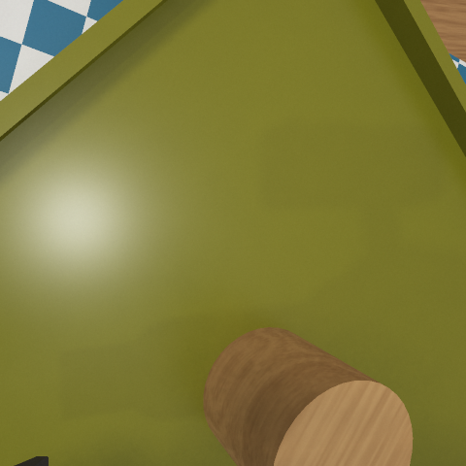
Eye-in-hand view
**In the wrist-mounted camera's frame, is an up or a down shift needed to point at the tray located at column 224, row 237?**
Up

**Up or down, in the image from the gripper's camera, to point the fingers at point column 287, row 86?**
Up

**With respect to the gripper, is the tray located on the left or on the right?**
Left

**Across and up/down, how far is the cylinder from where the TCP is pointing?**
1.1 cm to the right, then 0.5 cm up

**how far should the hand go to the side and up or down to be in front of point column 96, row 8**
5.3 cm to the left, then 12.5 cm up

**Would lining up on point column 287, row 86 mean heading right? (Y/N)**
Y

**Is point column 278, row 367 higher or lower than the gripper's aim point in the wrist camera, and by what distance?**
0.8 cm up

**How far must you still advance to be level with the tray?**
~6.8 cm

